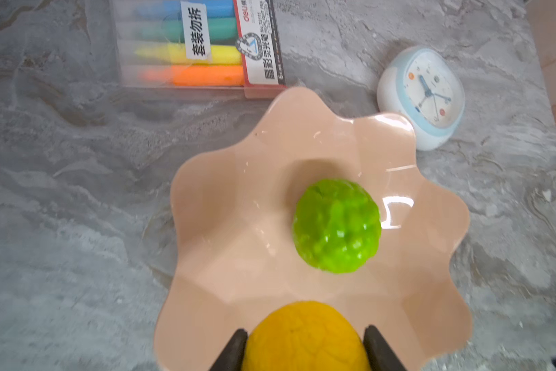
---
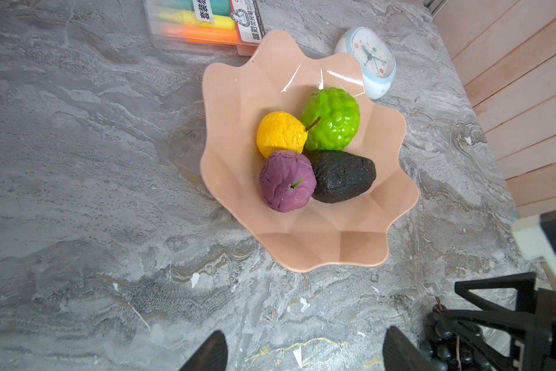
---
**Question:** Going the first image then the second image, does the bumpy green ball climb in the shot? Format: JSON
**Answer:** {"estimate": "yes"}

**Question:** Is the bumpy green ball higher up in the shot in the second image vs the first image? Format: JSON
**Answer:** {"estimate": "yes"}

